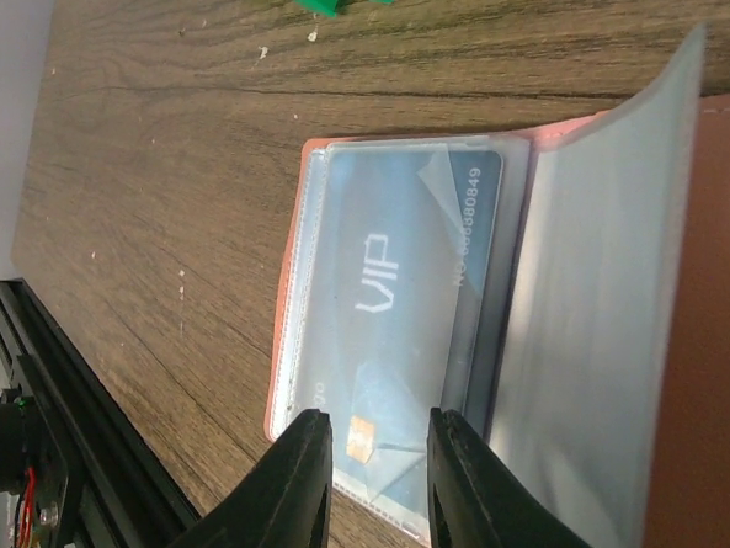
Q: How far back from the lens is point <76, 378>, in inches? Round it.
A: approx. 14 inches
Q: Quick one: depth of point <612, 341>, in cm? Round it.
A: approx. 8 centimeters
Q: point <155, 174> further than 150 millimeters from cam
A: yes
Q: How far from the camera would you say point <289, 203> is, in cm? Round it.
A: approx. 18 centimeters
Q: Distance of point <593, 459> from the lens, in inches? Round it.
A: approx. 3 inches
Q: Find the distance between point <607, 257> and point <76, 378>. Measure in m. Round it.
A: approx. 0.37 meters
